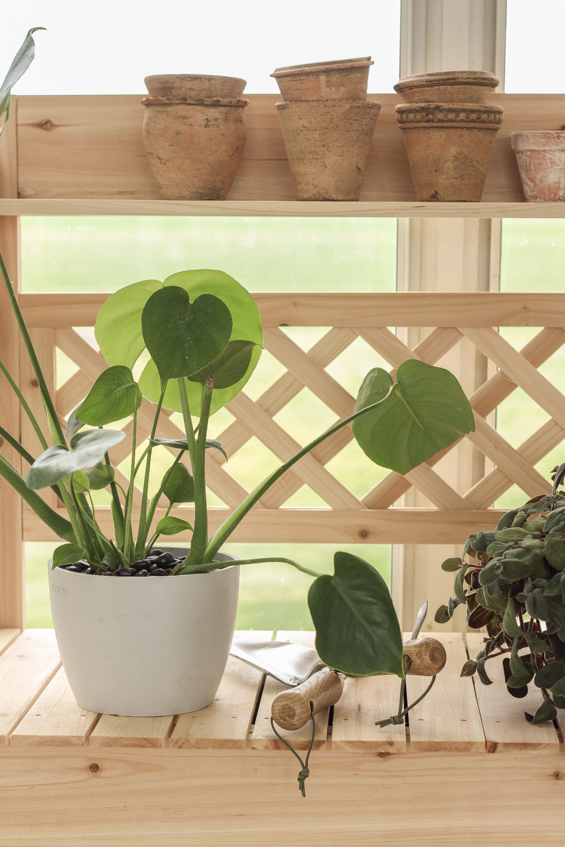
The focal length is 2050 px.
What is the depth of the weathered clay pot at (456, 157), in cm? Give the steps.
Endpoints: (395, 110), (503, 110)
Actual span ≈ 13.1 cm
Span in pixels = 503 - 395 = 108 px
Depth = focal length × actual span / span in pixels = 2050 × 13.1 / 108 = 248.7 cm
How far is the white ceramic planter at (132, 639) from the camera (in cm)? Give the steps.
Endpoints: (52, 619), (235, 619)
Actual span ≈ 20.5 cm
Span in pixels = 235 - 52 = 183 px
Depth = focal length × actual span / span in pixels = 2050 × 20.5 / 183 = 229.6 cm
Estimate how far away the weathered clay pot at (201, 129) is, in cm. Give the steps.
Endpoints: (194, 74), (194, 200)
Actual span ≈ 15.2 cm
Span in pixels = 200 - 74 = 126 px
Depth = focal length × actual span / span in pixels = 2050 × 15.2 / 126 = 247.3 cm
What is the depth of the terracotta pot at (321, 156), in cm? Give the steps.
Endpoints: (276, 107), (380, 107)
Actual span ≈ 12.6 cm
Span in pixels = 380 - 276 = 104 px
Depth = focal length × actual span / span in pixels = 2050 × 12.6 / 104 = 248.4 cm
